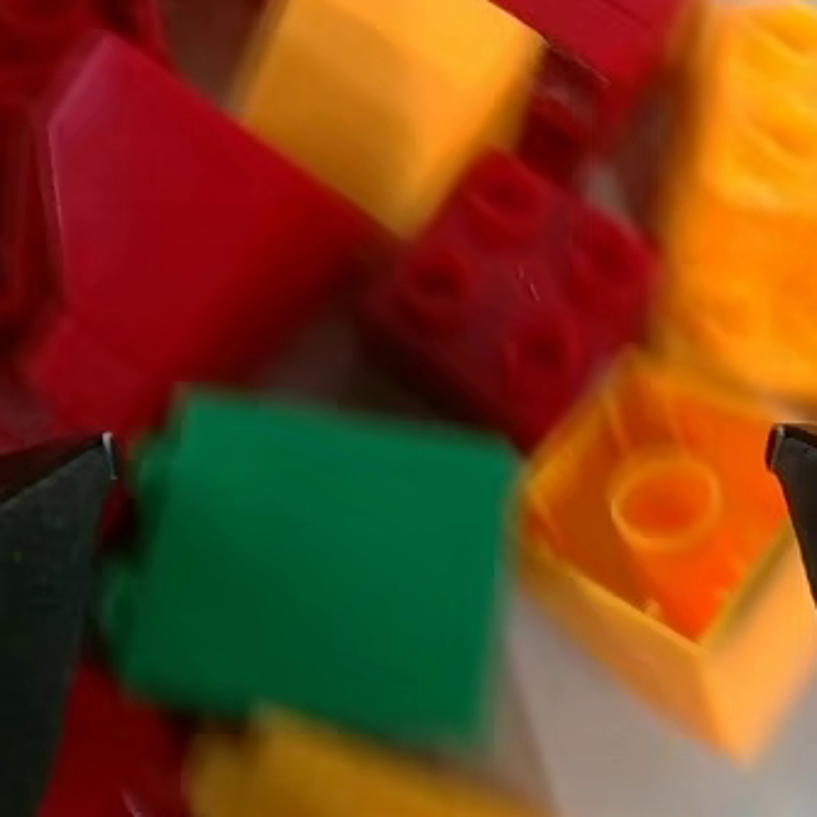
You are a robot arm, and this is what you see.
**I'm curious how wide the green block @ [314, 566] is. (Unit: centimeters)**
My estimate is 3.8 cm.

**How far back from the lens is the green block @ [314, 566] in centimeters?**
I'd say 9.8 cm.

